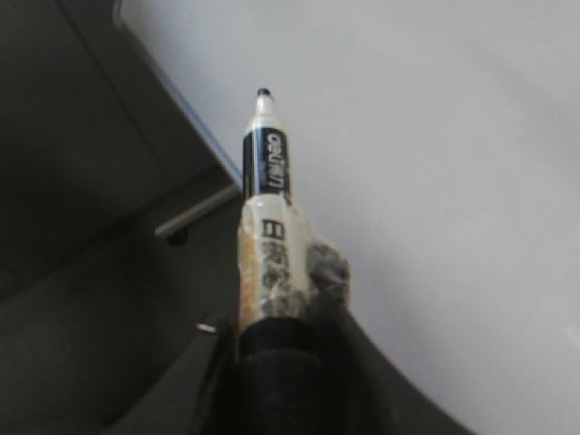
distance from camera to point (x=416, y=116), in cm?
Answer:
37.6
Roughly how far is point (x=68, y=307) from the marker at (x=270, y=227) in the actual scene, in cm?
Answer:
120.1
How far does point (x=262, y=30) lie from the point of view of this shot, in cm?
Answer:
49.4
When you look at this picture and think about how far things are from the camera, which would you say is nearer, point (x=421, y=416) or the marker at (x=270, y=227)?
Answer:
point (x=421, y=416)
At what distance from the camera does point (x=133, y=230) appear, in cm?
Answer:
125.3
